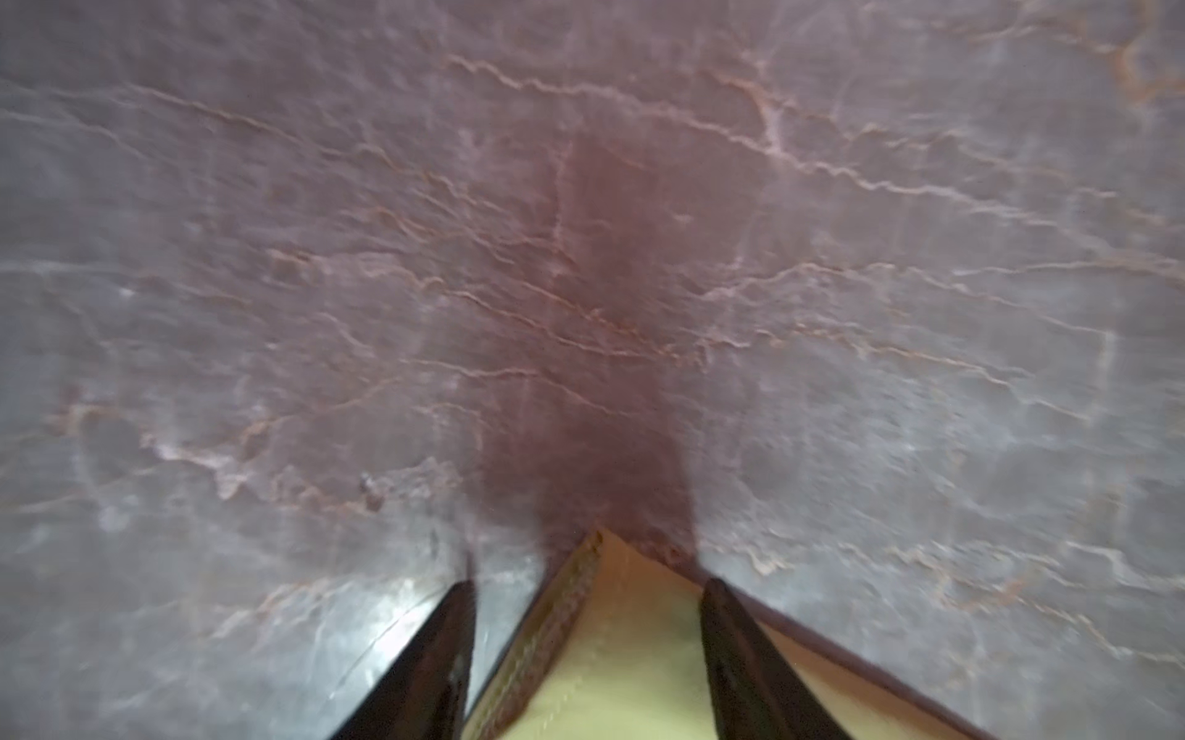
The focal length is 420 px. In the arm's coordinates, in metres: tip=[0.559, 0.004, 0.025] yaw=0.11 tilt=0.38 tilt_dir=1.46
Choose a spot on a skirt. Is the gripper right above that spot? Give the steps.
Skirt: at (628, 640)
Spot straight below the gripper: (588, 599)
Offset right in the picture ≈ 0.010 m
Offset up in the picture ≈ -0.009 m
Picture right, in the arm's axes = (cos(yaw), sin(yaw)) = (cos(0.11), sin(0.11)) = (0.994, 0.110)
Picture up, in the arm's axes = (-sin(yaw), cos(yaw)) = (-0.110, 0.994)
Move = offset right · picture right + offset up · picture up = 0.010 · (0.994, 0.110) + (-0.009) · (-0.110, 0.994) = (0.011, -0.008) m
New position = tip + move = (0.559, 0.004) + (0.011, -0.008) = (0.570, -0.004) m
Length of the move = √(0.011² + (-0.008)²) = 0.014 m
Lined up (within 0.02 m)? 0.014 < 0.02, so yes
